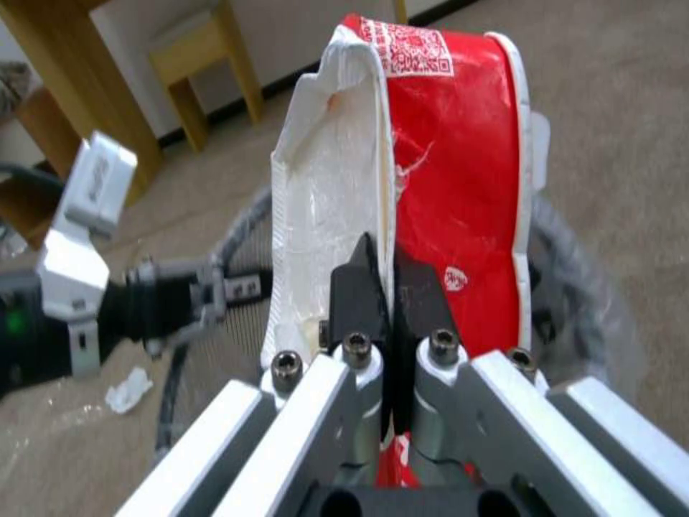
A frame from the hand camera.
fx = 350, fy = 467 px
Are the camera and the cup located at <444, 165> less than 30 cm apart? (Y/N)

Y.

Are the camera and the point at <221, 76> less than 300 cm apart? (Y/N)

Y.

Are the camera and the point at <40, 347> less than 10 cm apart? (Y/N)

N.

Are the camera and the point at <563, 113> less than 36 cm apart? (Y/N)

N.

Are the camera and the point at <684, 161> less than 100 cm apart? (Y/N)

Y.

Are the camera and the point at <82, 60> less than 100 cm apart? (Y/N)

N.

